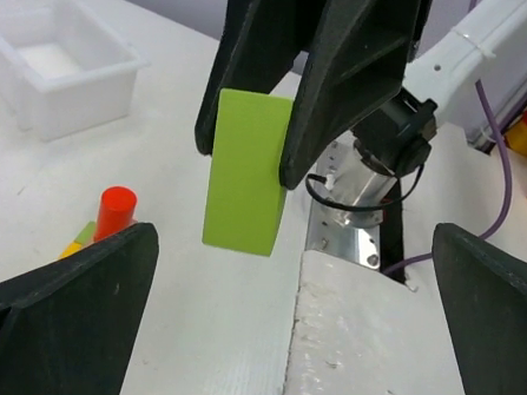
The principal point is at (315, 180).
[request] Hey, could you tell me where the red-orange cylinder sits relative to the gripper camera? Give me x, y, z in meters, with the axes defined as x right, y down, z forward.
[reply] -0.141, 0.014, 0.325
